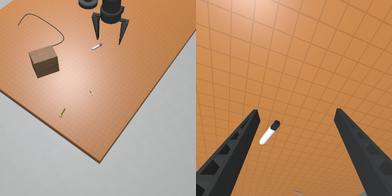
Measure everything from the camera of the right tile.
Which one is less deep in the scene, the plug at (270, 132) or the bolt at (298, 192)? the plug
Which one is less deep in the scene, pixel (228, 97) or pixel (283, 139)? pixel (228, 97)
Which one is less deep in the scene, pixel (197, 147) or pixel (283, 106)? pixel (283, 106)
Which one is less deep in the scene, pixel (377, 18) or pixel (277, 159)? pixel (377, 18)
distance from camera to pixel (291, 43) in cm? 9.1 centimetres
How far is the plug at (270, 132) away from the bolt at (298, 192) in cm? 22.7 centimetres
